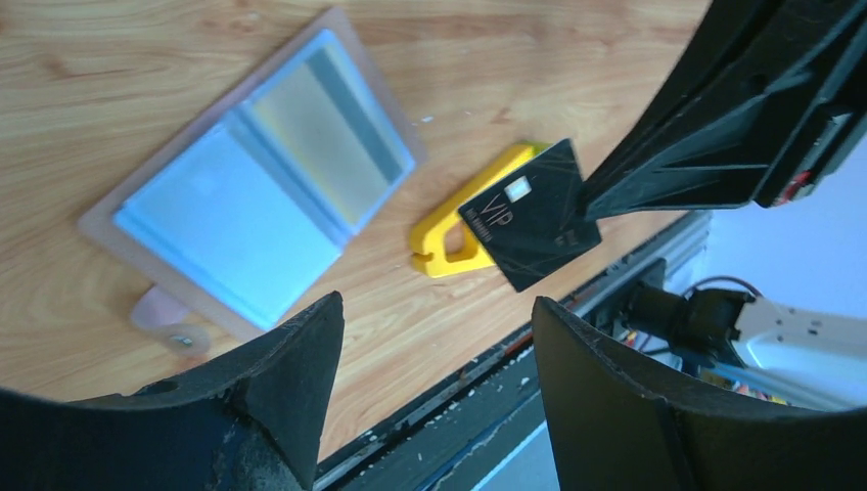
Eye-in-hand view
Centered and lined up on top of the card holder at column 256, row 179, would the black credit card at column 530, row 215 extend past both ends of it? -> no
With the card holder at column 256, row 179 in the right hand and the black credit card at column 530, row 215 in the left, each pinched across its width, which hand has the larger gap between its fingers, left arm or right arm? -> right arm
